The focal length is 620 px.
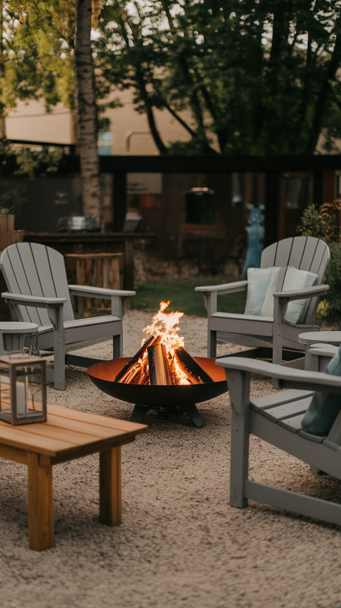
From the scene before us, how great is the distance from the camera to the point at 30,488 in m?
2.08

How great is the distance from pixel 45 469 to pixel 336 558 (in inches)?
39.7

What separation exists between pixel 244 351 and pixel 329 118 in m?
8.43

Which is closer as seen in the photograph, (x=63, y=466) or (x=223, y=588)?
(x=223, y=588)

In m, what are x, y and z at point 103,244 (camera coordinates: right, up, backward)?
(-0.85, 0.74, -7.85)

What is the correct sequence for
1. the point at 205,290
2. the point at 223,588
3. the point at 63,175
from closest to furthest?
the point at 223,588 < the point at 205,290 < the point at 63,175

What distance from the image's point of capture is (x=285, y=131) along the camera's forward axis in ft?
40.0

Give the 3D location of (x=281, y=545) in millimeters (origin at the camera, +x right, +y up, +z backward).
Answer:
(387, -840, -2160)

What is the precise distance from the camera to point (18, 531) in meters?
2.27

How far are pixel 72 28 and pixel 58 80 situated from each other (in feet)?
5.50

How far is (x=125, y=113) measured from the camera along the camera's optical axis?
551 inches

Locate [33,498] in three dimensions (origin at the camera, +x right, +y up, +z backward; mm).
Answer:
(-454, -646, -2068)

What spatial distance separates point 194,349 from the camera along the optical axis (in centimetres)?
574

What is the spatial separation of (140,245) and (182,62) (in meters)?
3.58

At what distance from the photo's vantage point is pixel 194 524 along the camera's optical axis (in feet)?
7.64

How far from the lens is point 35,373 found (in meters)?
2.25

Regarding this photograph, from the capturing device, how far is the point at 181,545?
7.09 feet

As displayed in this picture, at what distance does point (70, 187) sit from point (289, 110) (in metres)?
4.55

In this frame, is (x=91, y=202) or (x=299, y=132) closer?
(x=91, y=202)

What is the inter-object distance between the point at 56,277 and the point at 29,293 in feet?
1.04

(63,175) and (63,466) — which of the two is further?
(63,175)

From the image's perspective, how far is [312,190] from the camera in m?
11.5

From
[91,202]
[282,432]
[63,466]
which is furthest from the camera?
[91,202]
